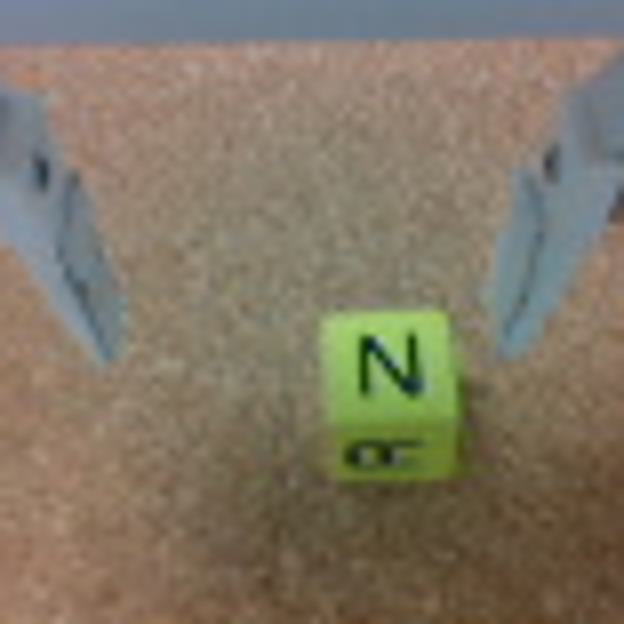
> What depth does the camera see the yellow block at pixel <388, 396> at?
200 mm
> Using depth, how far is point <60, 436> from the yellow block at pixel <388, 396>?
96 mm
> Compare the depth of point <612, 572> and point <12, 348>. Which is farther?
point <12, 348>
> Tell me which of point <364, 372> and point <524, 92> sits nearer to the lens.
point <364, 372>
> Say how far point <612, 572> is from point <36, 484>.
149 mm
